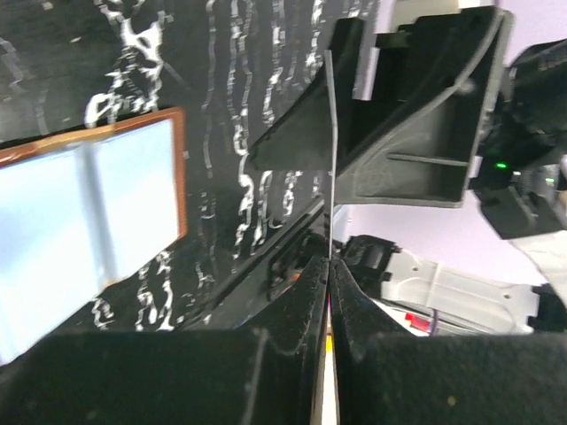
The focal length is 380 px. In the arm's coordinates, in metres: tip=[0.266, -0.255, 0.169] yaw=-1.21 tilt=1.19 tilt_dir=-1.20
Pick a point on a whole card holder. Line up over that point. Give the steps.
Whole card holder: pixel (75, 197)
Where the gripper would land: (52, 168)
Gap right in the picture ≈ 0.001 m
Gap up in the picture ≈ -0.021 m
Picture right, in the arm's axes = (cos(yaw), sin(yaw)) = (cos(-1.21), sin(-1.21)) = (0.353, -0.936)
Picture up, in the arm's axes = (-sin(yaw), cos(yaw)) = (0.936, 0.353)
Move = gap right * picture right + gap up * picture up = 0.001 * (0.353, -0.936) + (-0.021) * (0.936, 0.353) = (-0.019, -0.008) m
Goal = tip + move = (0.266, -0.255) + (-0.019, -0.008) = (0.247, -0.263) m
Distance to move = sqrt((-0.019)^2 + (-0.008)^2) = 0.021 m
Lined up before the move (within 0.02 m)? 0.021 >= 0.02, so no
